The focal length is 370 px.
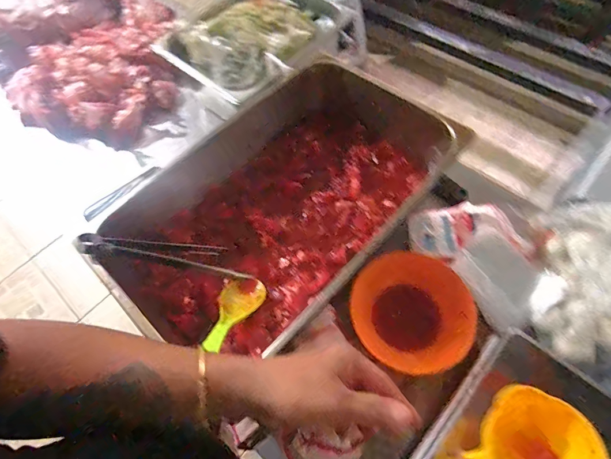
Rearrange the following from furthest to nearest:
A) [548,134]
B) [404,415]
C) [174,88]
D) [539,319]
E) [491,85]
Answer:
[491,85] > [548,134] > [174,88] > [539,319] > [404,415]

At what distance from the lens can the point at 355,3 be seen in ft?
5.756

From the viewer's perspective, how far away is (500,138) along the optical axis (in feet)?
5.851

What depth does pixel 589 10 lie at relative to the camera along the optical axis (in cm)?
155.3

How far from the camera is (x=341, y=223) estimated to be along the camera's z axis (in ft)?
1.981

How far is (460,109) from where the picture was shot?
191.8cm

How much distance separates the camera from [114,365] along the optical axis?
11.88 inches

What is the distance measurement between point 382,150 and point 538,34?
155.5cm

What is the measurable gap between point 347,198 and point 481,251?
9.08 inches

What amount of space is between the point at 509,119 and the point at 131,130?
1.720 m

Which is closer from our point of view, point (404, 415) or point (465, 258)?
point (404, 415)

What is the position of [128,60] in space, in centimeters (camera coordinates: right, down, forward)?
(-39.3, -37.6, 81.2)

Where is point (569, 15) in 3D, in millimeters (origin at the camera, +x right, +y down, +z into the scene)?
(1163, -944, 1610)

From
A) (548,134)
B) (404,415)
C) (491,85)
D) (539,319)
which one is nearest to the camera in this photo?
(404,415)

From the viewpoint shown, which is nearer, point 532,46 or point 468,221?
point 468,221

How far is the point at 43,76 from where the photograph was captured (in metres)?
0.801

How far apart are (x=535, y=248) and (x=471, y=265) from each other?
11.3 cm

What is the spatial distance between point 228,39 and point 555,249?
0.645 m

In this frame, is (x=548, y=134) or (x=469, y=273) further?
(x=548, y=134)

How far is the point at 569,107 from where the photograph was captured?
1595 mm

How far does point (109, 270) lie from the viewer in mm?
498

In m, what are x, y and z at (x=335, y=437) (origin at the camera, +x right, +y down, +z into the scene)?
(0.038, 0.263, 0.462)

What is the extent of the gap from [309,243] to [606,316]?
422 mm
